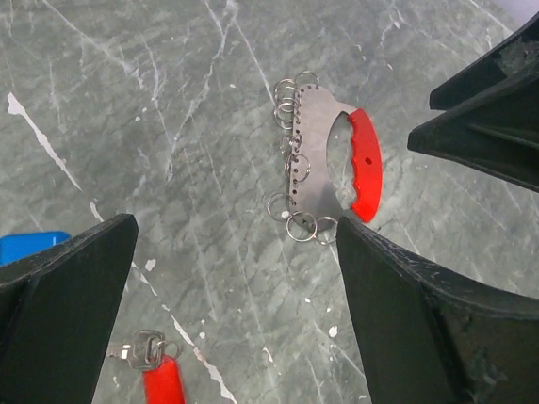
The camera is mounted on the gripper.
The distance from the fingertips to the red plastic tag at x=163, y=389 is 14.4 cm.
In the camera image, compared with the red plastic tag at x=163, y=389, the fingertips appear higher.
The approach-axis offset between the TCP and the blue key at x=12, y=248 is 3.5 cm.
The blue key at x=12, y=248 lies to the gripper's left.
